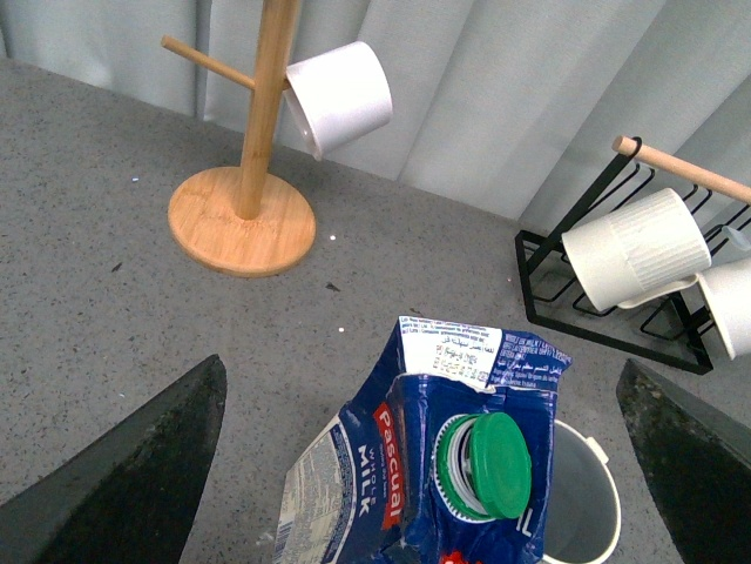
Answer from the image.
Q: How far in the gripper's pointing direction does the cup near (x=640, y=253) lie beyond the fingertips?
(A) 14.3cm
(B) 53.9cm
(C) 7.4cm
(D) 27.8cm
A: D
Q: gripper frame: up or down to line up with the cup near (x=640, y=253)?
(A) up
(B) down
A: B
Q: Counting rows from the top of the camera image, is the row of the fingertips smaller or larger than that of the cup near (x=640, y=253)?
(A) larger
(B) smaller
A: A
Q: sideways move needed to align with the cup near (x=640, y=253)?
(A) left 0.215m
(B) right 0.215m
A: B
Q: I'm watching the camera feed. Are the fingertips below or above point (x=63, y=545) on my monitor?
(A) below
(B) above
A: B
